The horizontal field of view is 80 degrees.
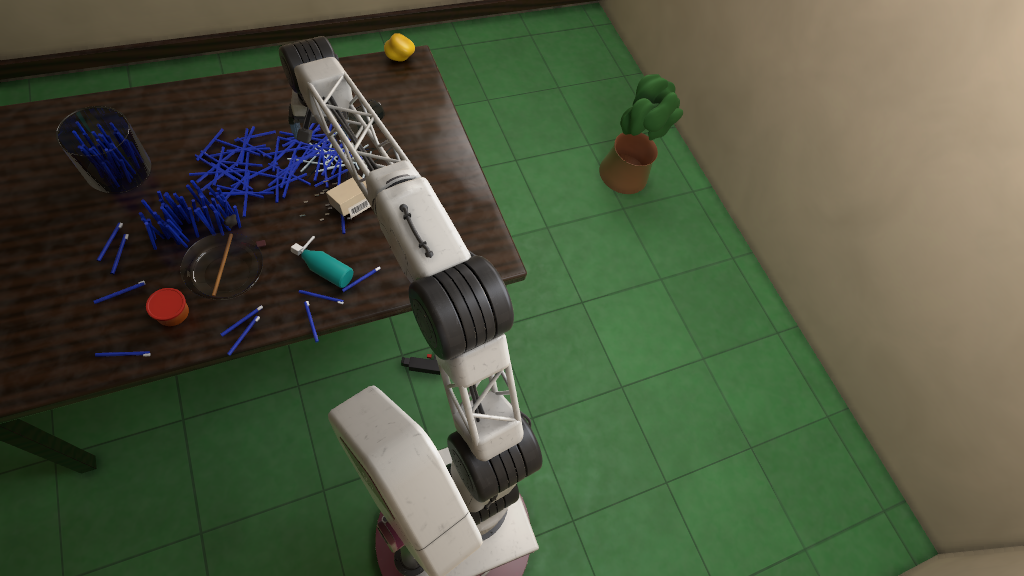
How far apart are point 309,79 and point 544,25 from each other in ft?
9.191

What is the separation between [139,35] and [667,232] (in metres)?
2.707

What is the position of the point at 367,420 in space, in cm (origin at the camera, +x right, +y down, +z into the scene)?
(-16.3, 14.9, 68.4)

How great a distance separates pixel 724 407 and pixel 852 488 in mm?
607

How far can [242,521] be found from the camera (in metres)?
2.145

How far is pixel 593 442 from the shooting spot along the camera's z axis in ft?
8.095

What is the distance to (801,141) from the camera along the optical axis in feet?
8.459

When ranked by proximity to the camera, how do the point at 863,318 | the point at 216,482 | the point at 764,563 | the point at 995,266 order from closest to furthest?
the point at 995,266 < the point at 216,482 < the point at 764,563 < the point at 863,318

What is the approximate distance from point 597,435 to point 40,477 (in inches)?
79.74

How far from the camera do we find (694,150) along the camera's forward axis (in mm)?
3263

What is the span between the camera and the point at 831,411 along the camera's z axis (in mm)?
2695

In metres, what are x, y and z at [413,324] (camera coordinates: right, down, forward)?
(-0.420, 0.155, 2.587)

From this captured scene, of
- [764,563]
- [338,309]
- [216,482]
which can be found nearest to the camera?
[338,309]

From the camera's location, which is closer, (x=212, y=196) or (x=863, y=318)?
(x=212, y=196)

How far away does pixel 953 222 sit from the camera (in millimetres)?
2065

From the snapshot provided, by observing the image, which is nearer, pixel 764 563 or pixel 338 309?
pixel 338 309

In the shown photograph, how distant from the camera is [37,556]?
6.584 feet

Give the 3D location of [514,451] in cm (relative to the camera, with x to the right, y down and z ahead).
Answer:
(0.4, 29.0, 107.7)

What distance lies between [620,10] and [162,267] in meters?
2.911

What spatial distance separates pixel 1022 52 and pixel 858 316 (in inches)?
44.04

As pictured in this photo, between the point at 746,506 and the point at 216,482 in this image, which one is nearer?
the point at 216,482

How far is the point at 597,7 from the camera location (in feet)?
12.265

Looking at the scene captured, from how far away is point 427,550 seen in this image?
2.105 feet
